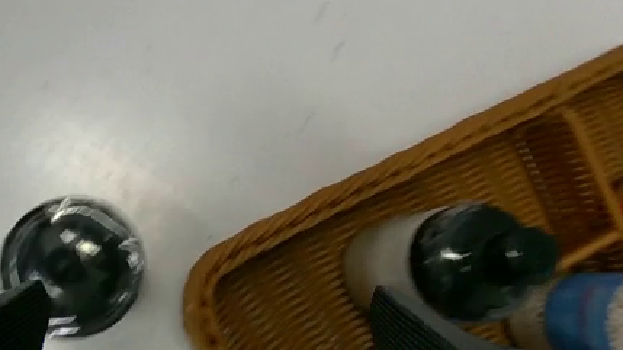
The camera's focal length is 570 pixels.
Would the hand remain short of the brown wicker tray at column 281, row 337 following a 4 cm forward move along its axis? Yes.
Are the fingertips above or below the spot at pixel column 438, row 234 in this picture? Below.
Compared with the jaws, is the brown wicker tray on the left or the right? right
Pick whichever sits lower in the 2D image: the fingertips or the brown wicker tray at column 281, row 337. The brown wicker tray at column 281, row 337.
